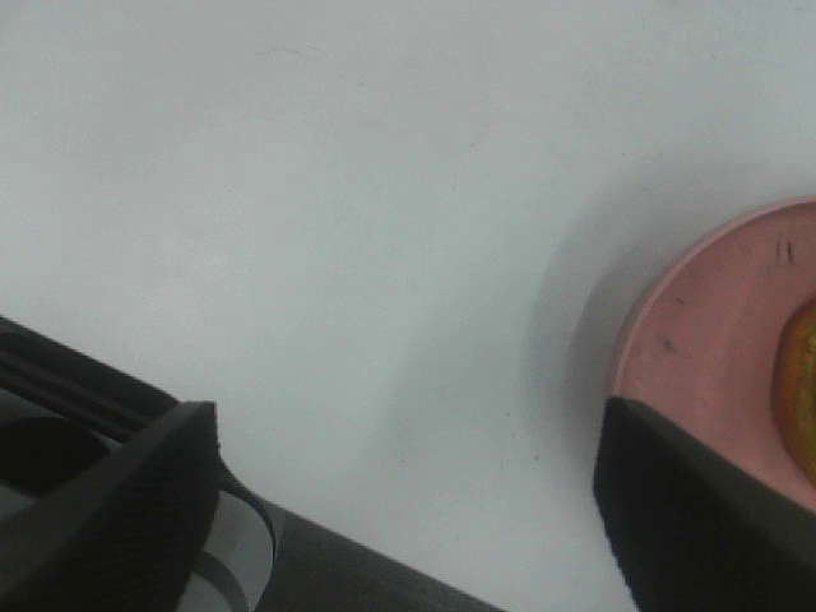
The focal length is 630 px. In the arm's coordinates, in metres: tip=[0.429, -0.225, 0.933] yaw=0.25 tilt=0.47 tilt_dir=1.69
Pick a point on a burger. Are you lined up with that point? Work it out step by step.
Burger: pixel (801, 383)
Where the gripper would land: (375, 386)
Offset right in the image ≈ 0.186 m
Offset up in the image ≈ 0.002 m
Image right, in the arm's axes = (cos(yaw), sin(yaw)) = (cos(0.25), sin(0.25)) = (0.969, 0.247)
Image up, in the arm's axes = (-sin(yaw), cos(yaw)) = (-0.247, 0.969)
Move = offset right × image right + offset up × image up = 0.186 × (0.969, 0.247) + 0.002 × (-0.247, 0.969) = (0.180, 0.048) m
Goal = tip + move = (0.429, -0.225) + (0.180, 0.048) = (0.609, -0.177) m
Distance to move = √(0.180² + 0.048²) = 0.186 m
Lined up (within 0.02 m)? 0.186 ≥ 0.02, so no
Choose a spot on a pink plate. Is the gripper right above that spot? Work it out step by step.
Pink plate: pixel (700, 332)
Where the gripper would land: (375, 386)
Offset right in the image ≈ 0.146 m
Offset up in the image ≈ 0.025 m
Image right, in the arm's axes = (cos(yaw), sin(yaw)) = (cos(0.25), sin(0.25)) = (0.969, 0.247)
Image up, in the arm's axes = (-sin(yaw), cos(yaw)) = (-0.247, 0.969)
Move = offset right × image right + offset up × image up = 0.146 × (0.969, 0.247) + 0.025 × (-0.247, 0.969) = (0.135, 0.060) m
Goal = tip + move = (0.429, -0.225) + (0.135, 0.060) = (0.564, -0.165) m
Distance to move = √(0.135² + 0.060²) = 0.148 m
Lined up (within 0.02 m)? 0.148 ≥ 0.02, so no
